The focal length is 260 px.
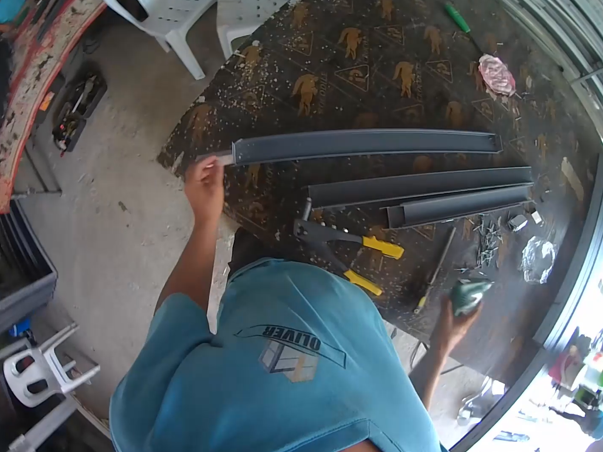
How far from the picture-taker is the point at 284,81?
21.17 inches

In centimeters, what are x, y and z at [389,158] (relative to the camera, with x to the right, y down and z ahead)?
(19.8, -15.1, 55.4)

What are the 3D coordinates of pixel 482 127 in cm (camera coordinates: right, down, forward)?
(48.3, -26.4, 54.3)

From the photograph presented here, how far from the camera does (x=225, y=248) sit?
129.6 centimetres

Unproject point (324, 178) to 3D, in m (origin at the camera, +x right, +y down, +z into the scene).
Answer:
(0.050, -0.102, 0.557)

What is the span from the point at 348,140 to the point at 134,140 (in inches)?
54.82

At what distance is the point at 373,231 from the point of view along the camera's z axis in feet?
1.834

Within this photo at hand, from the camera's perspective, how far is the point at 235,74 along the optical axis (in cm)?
53.4

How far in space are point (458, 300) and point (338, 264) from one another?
27.8 centimetres

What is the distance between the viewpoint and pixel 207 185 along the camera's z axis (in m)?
0.432

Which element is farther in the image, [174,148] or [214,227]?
[174,148]

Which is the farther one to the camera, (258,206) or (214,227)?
(258,206)

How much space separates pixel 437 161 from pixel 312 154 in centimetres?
30.3

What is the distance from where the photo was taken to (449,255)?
1.863ft

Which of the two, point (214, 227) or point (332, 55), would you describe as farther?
point (332, 55)

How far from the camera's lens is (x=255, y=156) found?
536 mm

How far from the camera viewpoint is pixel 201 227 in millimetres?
430

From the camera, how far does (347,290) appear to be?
0.420 m

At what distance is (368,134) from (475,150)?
29.8 cm

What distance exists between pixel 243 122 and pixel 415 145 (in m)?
0.396

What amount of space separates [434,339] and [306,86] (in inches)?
23.96
